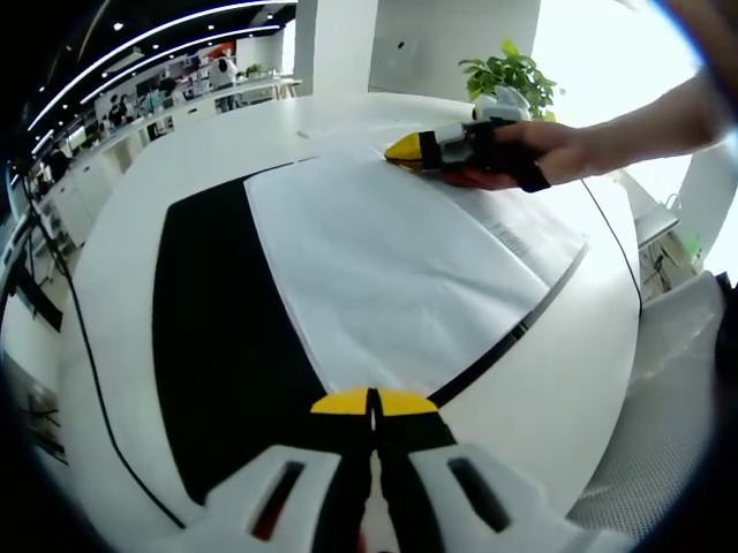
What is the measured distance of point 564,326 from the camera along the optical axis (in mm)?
159

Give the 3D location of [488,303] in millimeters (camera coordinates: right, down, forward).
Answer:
(84, 20, 162)

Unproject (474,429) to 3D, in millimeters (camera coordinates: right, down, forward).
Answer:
(59, 88, 111)

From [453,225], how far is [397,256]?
0.233 ft

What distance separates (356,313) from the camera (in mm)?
152

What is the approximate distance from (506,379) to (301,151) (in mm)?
375

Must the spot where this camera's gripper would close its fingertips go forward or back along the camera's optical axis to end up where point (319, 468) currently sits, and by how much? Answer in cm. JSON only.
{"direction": "back", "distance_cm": 6.5}

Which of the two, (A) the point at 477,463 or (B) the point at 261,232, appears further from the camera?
(B) the point at 261,232

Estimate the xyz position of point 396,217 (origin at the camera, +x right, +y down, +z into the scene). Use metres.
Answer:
(0.022, -0.054, 0.216)

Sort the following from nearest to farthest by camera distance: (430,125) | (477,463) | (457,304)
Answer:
(477,463), (457,304), (430,125)

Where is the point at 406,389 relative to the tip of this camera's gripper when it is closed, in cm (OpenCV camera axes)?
(1.5, 0.4, 0.7)

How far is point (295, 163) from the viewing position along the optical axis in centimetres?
29.4

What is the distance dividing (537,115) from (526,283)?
0.86m

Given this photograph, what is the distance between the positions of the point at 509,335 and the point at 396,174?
0.695ft

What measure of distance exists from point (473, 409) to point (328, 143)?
397 mm

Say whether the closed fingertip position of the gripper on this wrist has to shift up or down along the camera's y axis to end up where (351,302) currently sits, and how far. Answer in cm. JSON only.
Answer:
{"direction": "up", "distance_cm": 4.2}

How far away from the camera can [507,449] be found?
0.10m

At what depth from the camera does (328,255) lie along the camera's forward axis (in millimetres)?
183

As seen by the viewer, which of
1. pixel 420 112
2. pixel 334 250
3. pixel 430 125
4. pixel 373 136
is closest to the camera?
pixel 334 250

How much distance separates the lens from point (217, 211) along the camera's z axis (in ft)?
0.71

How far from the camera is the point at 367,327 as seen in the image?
14.6cm

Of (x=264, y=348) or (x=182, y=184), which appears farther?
(x=182, y=184)

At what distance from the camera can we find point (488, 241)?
0.20 m

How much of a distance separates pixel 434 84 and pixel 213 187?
301.8 centimetres

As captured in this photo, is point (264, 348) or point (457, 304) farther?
point (457, 304)

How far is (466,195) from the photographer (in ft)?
0.83

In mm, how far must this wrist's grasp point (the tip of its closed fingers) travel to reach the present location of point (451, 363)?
48
